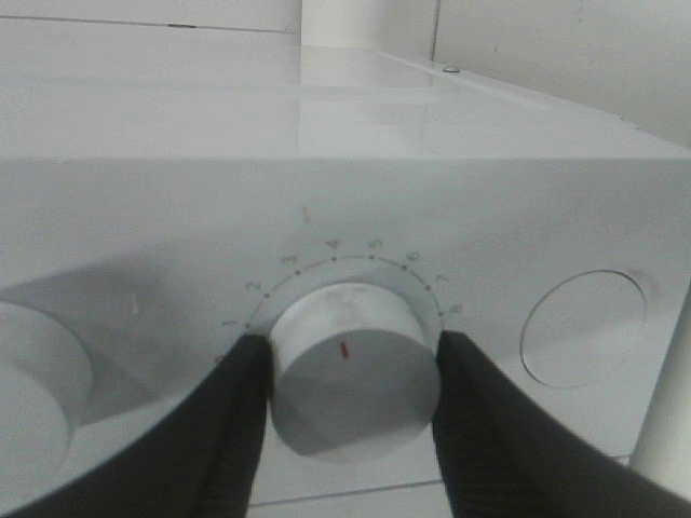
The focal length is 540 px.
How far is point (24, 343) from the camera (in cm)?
9.6
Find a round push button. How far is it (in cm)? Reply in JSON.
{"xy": [583, 329], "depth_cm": 13.3}
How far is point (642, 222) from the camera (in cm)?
12.5
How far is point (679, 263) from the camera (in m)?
0.13
